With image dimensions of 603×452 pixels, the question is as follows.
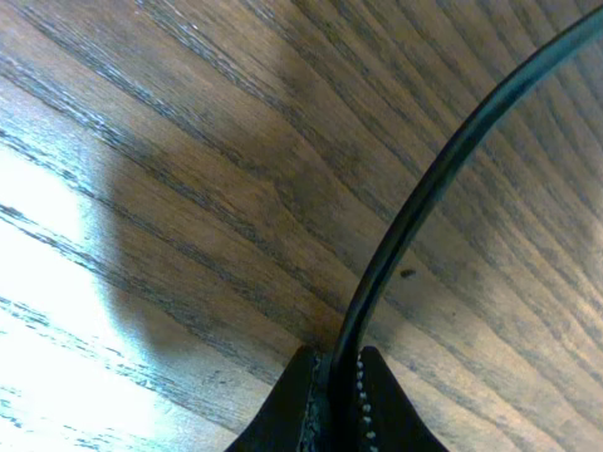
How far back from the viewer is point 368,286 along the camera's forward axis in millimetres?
86

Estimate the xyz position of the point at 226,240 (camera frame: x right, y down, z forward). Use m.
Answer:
(-0.014, 0.003, 0.081)

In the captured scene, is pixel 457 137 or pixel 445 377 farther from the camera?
pixel 445 377

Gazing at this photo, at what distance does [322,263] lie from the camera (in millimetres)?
87

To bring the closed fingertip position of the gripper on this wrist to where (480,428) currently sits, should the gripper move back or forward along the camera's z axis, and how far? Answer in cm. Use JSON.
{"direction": "forward", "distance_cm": 2.3}

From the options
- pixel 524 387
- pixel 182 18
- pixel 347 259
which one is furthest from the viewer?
pixel 524 387

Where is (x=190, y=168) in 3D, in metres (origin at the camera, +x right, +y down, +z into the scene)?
(-0.020, -0.010, 0.075)

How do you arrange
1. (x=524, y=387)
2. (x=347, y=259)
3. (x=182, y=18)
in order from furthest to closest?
(x=524, y=387), (x=347, y=259), (x=182, y=18)

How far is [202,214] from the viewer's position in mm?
78

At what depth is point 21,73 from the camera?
0.212 feet

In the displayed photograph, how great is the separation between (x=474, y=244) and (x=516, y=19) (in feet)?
0.159

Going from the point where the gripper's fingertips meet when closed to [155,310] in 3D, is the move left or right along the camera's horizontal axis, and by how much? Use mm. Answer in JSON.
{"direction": "left", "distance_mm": 36}

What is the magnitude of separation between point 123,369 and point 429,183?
0.073 metres

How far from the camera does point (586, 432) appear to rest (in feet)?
0.432

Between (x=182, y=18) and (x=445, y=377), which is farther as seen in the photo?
(x=445, y=377)

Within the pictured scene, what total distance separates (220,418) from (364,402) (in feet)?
0.133

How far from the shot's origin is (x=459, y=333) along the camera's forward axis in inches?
4.03

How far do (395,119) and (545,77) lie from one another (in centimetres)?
3.5

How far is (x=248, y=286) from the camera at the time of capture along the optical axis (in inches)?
3.34

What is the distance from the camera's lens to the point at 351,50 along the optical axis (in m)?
0.073

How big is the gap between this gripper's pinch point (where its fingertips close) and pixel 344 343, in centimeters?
1.1

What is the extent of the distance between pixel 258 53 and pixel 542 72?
2.31 inches

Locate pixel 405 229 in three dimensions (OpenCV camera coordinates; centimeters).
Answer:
(2.2, 0.1, 8.4)

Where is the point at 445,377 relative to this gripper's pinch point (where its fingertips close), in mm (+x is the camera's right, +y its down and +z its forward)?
(31, 7, 12)

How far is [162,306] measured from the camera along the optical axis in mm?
82

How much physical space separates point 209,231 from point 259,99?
0.026m
